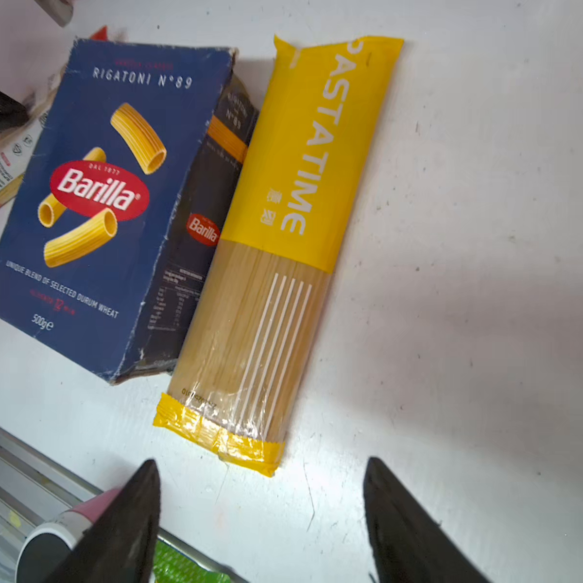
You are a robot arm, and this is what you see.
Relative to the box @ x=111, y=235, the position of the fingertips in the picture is lower.
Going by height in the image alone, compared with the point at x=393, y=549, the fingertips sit higher.
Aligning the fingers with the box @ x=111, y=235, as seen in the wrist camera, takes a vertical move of 2.4 centimeters up.
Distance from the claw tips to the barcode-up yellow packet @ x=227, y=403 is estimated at 11.4 centimeters.
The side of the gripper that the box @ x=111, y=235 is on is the left.
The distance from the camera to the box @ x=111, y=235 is 20.4 centimeters.
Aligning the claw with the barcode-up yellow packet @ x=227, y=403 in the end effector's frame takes 1.6 centimeters left and 6.5 centimeters down.
